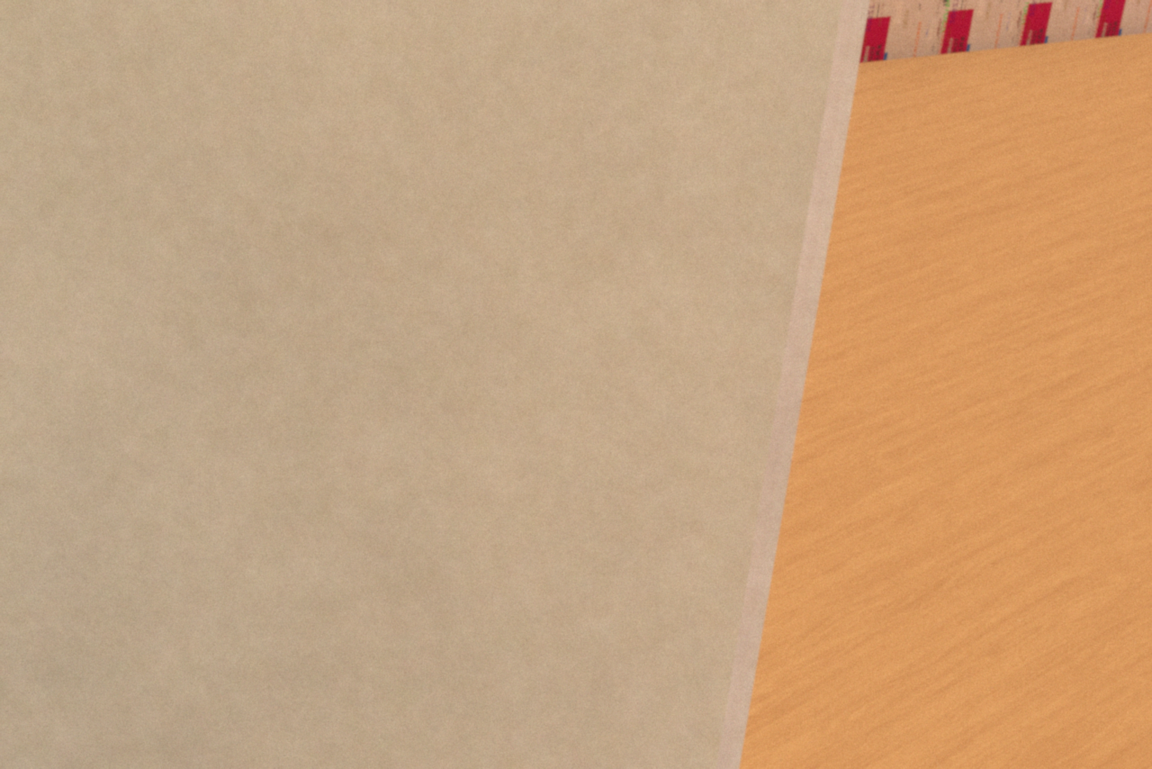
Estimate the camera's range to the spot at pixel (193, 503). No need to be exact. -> 11 inches.
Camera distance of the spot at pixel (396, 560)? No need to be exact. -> 11 inches.
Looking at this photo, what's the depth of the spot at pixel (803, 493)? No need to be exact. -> 87 inches.
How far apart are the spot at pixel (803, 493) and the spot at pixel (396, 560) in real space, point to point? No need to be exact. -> 77 inches.
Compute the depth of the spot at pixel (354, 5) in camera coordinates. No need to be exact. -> 10 inches.
